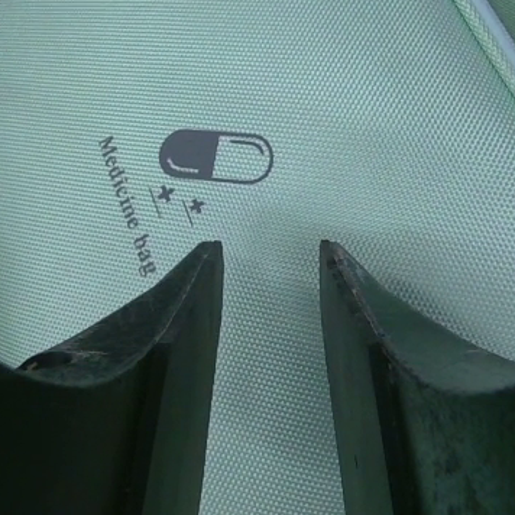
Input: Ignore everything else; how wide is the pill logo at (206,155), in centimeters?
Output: 1.6 cm.
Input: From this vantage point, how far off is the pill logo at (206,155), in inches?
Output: 7.1 in.
